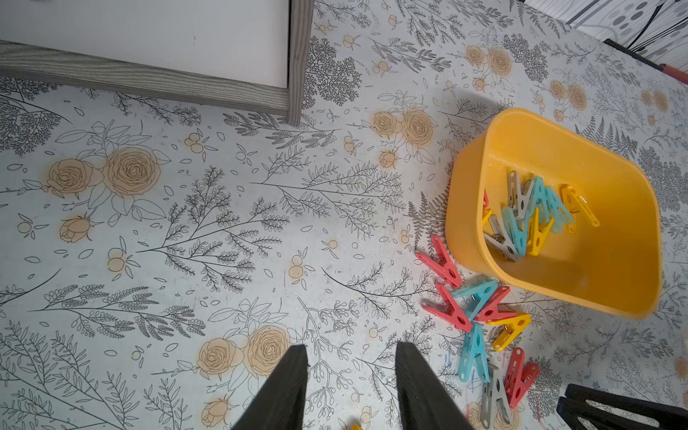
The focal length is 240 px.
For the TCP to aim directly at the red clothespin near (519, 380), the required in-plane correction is 0.186 m to the right and 0.177 m down.
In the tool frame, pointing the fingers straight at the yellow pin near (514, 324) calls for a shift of 0.185 m to the right and 0.132 m down.
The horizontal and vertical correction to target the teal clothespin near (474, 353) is 0.130 m to the right and 0.141 m down.
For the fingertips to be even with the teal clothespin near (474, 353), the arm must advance 0.098 m.
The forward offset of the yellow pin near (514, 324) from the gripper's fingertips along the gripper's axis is 0.123 m.
